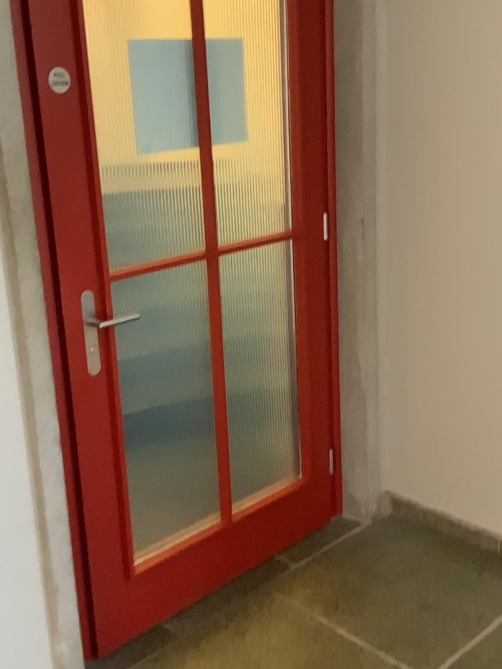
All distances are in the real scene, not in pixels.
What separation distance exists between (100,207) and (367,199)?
1.00 meters

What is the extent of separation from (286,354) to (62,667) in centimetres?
117

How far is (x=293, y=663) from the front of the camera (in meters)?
2.33

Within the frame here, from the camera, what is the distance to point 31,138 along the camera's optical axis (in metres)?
1.93

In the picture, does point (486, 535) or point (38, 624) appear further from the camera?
point (486, 535)

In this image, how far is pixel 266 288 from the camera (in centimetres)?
272

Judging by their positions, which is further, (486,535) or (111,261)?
(486,535)

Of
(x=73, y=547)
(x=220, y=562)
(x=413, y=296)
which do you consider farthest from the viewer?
(x=413, y=296)

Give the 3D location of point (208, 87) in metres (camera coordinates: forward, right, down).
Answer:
(2.32, -0.12, -0.71)

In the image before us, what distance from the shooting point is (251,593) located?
8.74 feet

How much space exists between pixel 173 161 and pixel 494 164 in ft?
3.21

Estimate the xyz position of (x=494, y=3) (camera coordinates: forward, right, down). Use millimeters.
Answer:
(2365, 708, -965)

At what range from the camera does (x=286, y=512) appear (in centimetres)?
287

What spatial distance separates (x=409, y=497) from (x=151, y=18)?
6.23 ft

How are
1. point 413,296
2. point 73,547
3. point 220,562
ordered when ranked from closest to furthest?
point 73,547
point 220,562
point 413,296

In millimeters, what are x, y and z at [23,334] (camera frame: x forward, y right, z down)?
(1947, -546, 1)

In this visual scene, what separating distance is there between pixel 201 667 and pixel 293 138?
62.7 inches

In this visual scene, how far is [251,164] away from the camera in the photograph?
2.50 meters

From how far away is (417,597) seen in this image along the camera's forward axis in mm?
2607

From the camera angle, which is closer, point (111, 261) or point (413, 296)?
point (111, 261)

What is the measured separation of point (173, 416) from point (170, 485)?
0.70ft

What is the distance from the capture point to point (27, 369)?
6.44ft

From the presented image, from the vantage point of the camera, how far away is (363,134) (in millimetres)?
2663
